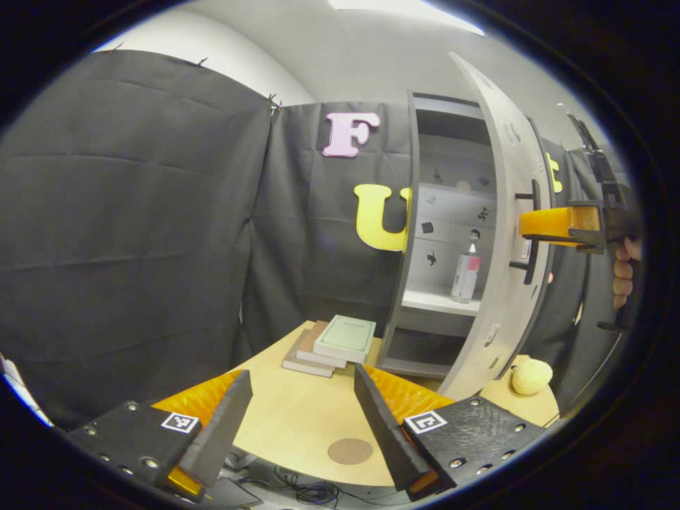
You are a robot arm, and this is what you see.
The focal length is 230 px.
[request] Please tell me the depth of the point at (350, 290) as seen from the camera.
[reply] ~1.038 m
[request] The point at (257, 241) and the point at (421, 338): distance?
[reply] ~0.898 m
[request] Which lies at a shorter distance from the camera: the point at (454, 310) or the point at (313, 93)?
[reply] the point at (454, 310)
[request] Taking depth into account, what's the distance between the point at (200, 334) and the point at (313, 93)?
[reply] ~3.031 m
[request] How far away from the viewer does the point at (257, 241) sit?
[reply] ~1.080 m
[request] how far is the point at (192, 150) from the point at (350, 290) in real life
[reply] ~1.037 m
